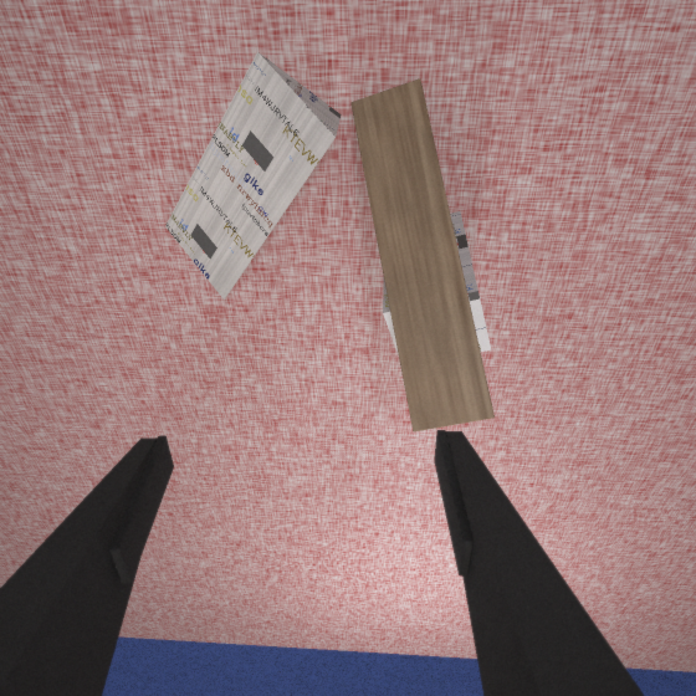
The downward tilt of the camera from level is 50°.
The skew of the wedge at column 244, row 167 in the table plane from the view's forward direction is 31°.
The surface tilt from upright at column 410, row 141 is 41°.
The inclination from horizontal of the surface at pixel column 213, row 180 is 35°.
